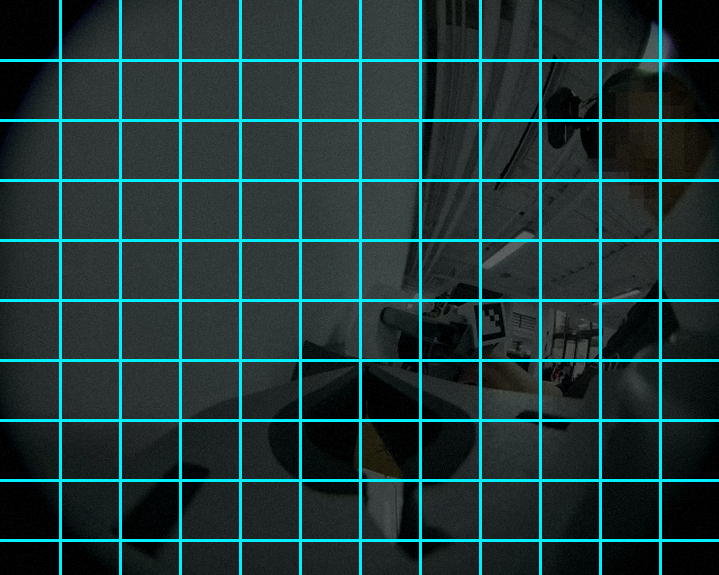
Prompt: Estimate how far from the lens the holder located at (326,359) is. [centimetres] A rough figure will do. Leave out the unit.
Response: 16

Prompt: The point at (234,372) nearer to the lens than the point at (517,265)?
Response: Yes.

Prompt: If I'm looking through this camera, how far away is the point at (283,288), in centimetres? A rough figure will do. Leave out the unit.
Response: 13

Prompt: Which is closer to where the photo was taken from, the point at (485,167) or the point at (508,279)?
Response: point at (485,167)

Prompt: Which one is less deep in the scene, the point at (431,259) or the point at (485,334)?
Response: point at (485,334)

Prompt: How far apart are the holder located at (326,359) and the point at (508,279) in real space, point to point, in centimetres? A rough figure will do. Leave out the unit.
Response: 407

